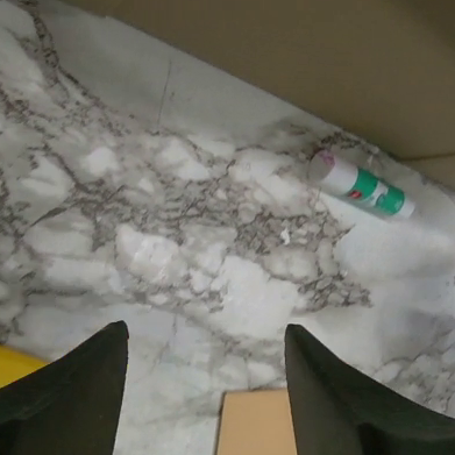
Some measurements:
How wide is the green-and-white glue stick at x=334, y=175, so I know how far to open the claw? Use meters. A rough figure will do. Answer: Close to 0.02 m.
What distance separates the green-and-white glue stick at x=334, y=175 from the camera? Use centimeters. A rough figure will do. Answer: Somewhere near 25 cm.
